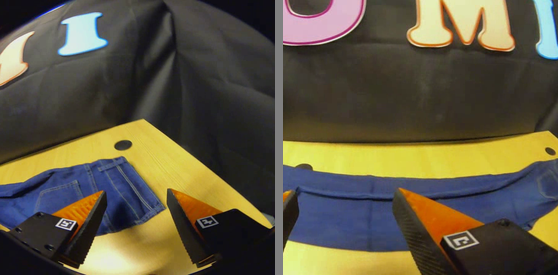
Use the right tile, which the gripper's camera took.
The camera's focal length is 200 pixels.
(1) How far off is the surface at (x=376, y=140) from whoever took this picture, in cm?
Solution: about 57.8 cm
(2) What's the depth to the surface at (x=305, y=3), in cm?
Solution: about 27.8 cm
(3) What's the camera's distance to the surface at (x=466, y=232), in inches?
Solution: about 3.6 in
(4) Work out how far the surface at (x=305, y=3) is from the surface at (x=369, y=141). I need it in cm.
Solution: about 46.2 cm
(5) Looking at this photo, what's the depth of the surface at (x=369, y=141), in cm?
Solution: about 57.2 cm
